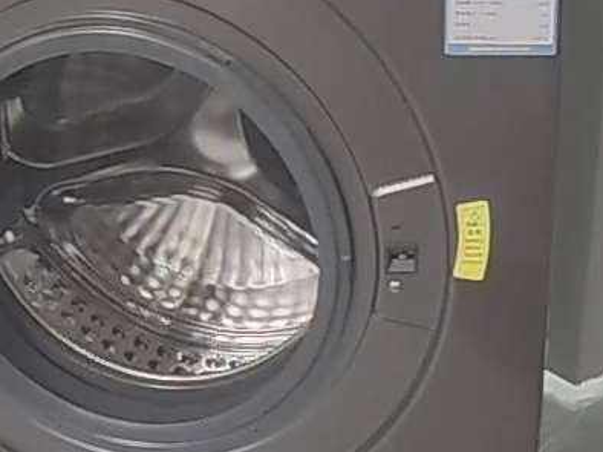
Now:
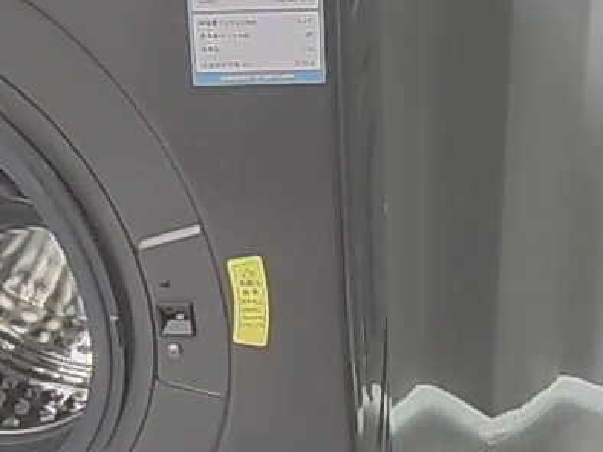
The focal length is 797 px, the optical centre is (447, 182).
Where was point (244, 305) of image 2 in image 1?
[467, 244]
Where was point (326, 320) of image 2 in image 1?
[535, 259]
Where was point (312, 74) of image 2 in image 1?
[545, 48]
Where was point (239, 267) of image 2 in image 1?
[467, 210]
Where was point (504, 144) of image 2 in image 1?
[599, 129]
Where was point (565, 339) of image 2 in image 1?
out of view
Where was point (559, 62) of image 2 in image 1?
out of view
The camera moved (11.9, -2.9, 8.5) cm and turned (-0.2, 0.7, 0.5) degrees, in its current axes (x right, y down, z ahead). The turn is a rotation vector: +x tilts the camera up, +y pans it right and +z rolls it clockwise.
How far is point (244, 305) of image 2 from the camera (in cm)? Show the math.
Match in image 1: (467, 244)
Lens distortion: small
With the camera's turn undone = (467, 244) rotated by (0.2, -0.7, -0.5) degrees = (458, 241)
Shift in x = 458 - 244 = 214 px
Pixels from centre = 458 - 447 = 11 px
Depth = (focal length * move right - pixels from centre * move ahead) / shift = (797 * 11.9 - 11 * 8.5) / 214 = (9484.3 - 93.5) / 214 = 9390.8 / 214 = 43.9 cm
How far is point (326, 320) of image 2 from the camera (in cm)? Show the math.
Match in image 1: (535, 259)
Lens distortion: small
With the camera's turn undone = (535, 259) rotated by (0.2, -0.7, -0.5) degrees = (526, 255)
Shift in x = 526 - 326 = 200 px
Pixels from centre = 526 - 447 = 79 px
Depth = (focal length * move right - pixels from centre * move ahead) / shift = (797 * 11.9 - 79 * 8.5) / 200 = (9484.3 - 671.5) / 200 = 8812.8 / 200 = 44.1 cm
